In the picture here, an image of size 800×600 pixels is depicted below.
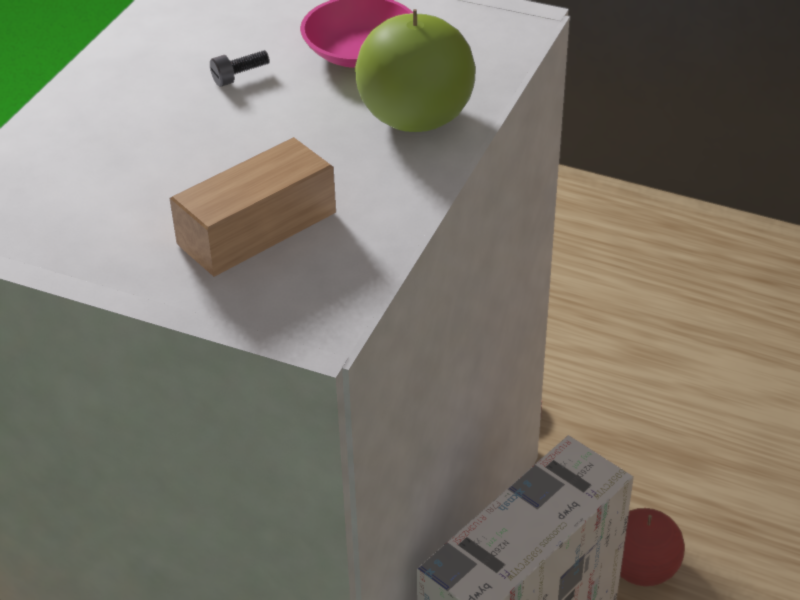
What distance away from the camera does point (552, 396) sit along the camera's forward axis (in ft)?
4.42

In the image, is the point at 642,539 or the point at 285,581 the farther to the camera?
the point at 642,539

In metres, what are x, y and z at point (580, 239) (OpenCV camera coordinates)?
(0.188, -0.063, 1.511)

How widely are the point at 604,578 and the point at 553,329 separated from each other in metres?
0.40

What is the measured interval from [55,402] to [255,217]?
0.17m

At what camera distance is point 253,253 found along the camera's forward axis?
0.80 meters

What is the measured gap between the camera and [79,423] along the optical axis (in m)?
0.86

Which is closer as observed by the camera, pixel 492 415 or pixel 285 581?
pixel 285 581

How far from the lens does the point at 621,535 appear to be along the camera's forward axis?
40.90 inches

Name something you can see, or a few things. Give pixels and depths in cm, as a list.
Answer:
- bolt [238, 65]: 92.7 cm
- block [253, 205]: 78.5 cm

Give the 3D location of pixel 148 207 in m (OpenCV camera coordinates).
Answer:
(-0.146, -0.054, 0.841)

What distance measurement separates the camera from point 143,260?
0.81 meters

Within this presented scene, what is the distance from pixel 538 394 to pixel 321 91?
0.40m

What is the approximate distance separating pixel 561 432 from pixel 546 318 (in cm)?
17.8

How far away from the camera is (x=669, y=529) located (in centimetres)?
116.1

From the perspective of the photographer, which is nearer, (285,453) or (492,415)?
(285,453)

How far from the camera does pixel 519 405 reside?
1.16 m

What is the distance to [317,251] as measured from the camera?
2.657 ft
